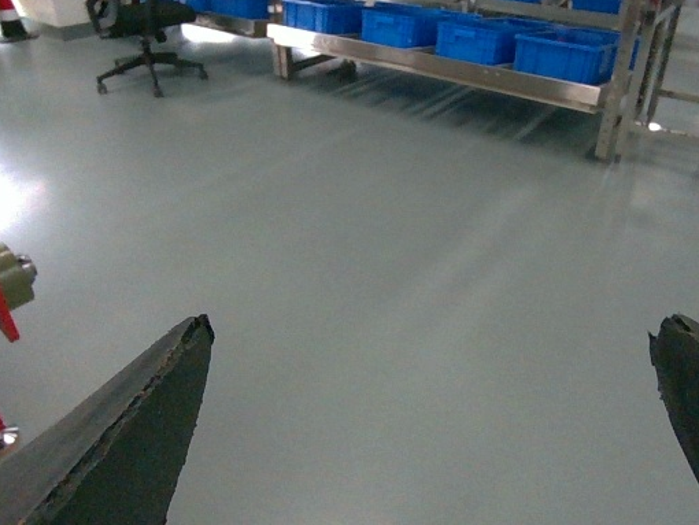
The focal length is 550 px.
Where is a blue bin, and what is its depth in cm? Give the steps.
Position in the image: (566, 52)
Endpoints: (517, 46), (614, 60)
Apparent size = √((614 − 517)² + (60 − 46)²) = 98 px
Actual size ≈ 41.1 cm
Depth = focal length × actual size / apparent size = 550 × 41.1 / 98 = 230.7 cm
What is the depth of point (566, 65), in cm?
221.8
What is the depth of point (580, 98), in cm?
221.3
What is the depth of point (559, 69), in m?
2.24
